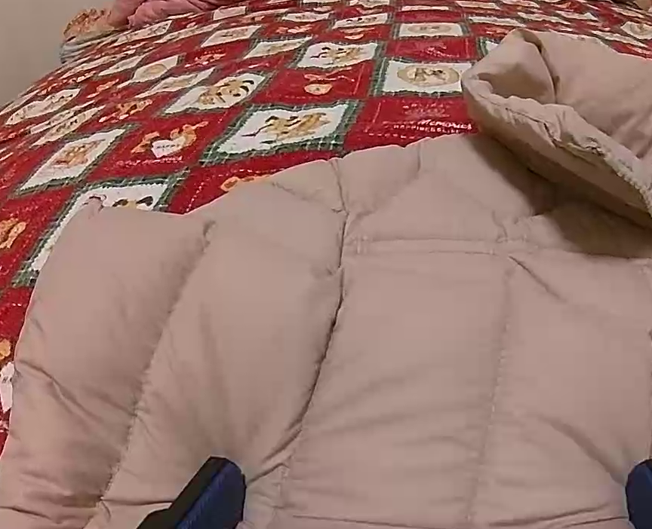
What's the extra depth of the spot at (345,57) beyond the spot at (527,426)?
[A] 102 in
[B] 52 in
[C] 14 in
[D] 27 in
C
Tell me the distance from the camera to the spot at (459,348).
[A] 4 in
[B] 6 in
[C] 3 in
A
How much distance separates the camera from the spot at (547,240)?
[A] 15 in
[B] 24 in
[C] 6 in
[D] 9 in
C
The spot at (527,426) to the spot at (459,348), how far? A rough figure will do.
1 in
